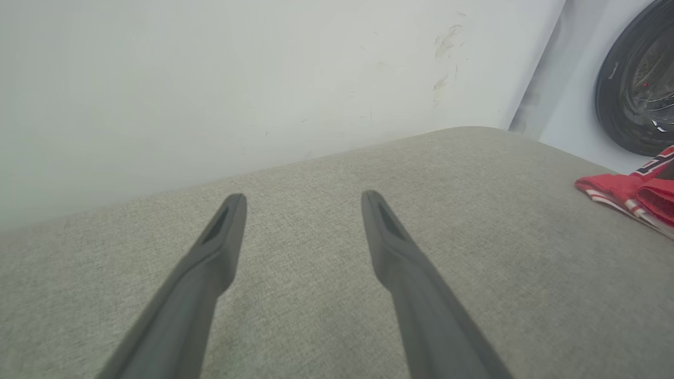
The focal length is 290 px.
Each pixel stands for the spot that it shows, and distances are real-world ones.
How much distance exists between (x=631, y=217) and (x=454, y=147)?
193 mm

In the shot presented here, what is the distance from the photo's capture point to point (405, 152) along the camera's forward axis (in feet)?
1.22

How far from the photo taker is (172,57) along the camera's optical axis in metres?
0.33

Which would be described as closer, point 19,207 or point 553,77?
point 19,207

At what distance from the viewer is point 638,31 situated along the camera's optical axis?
742mm

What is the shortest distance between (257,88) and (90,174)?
24.4cm

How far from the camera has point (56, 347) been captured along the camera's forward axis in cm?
12.6

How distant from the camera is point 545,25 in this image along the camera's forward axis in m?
0.80

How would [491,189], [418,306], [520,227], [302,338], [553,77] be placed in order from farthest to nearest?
1. [553,77]
2. [491,189]
3. [520,227]
4. [302,338]
5. [418,306]

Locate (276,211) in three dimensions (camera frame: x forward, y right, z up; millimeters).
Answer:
(235, -49, -18)

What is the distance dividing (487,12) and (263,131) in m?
0.57

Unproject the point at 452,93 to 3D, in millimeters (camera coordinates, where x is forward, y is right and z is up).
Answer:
(713, 275, 232)

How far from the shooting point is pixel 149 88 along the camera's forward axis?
0.33 meters

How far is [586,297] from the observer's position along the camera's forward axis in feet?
0.64

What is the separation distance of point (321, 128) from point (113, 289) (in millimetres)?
422

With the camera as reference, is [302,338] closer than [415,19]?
Yes

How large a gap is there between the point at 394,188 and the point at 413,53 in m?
0.41

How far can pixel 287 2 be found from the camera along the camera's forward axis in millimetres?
384

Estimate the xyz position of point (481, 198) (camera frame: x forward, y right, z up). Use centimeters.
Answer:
(28.3, 13.4, -0.8)

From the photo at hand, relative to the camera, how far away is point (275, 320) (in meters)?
0.15

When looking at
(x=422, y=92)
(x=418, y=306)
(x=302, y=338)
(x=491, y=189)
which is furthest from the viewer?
(x=422, y=92)

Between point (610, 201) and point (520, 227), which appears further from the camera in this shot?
point (610, 201)

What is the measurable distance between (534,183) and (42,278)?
42.7cm
